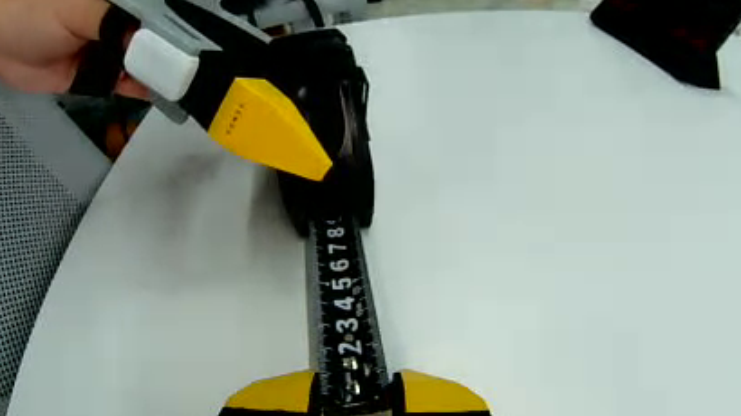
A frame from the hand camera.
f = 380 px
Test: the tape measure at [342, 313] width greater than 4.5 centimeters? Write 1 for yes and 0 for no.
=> 0
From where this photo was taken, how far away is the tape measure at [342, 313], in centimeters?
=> 13.5
